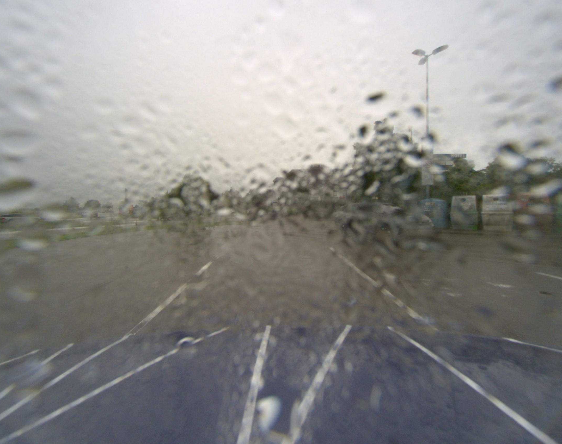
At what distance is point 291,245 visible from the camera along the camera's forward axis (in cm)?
999

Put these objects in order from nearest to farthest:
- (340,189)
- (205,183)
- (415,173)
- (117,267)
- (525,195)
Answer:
(117,267) → (525,195) → (415,173) → (205,183) → (340,189)

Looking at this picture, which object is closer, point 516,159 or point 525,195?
point 525,195

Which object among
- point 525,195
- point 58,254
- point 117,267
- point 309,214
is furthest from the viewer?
point 309,214

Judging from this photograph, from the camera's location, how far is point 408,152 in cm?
1734

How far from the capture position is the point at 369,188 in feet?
56.3

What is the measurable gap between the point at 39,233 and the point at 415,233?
32.1 m

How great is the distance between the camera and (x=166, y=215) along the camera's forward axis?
1962 inches

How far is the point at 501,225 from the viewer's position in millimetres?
11146

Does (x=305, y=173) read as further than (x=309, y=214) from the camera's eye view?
Yes

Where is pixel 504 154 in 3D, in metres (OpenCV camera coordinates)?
(40.64, -12.43, 44.76)

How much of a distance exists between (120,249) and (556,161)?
107495 mm

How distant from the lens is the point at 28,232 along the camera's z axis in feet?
75.9

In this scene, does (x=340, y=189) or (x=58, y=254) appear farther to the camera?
(x=340, y=189)

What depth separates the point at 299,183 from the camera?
46.0 m

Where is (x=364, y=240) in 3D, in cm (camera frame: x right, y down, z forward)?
(371, 80, 1091)

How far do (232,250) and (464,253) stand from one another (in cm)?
1091

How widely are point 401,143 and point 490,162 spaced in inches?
1710

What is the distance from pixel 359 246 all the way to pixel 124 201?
15015 millimetres

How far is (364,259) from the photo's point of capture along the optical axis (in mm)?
7322

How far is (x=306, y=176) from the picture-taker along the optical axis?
64735 millimetres

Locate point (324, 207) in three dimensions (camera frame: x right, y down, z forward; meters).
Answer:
(7.28, -2.57, 41.05)

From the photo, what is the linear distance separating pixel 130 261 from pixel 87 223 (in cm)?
3195
